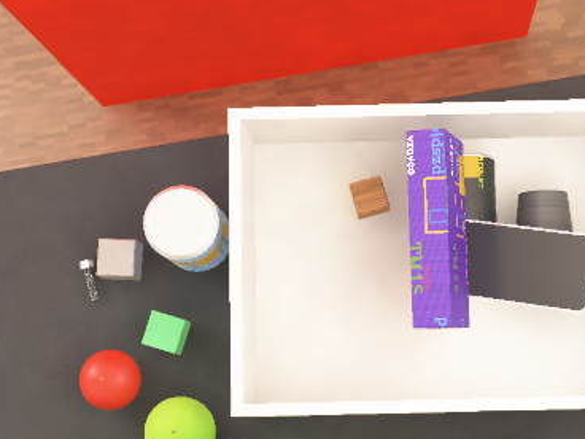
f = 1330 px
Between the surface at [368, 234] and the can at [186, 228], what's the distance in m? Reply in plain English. ~0.20 metres
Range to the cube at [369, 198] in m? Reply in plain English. I'd estimate 1.38 metres.
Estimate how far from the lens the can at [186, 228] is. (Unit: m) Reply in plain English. 1.31 metres or so.
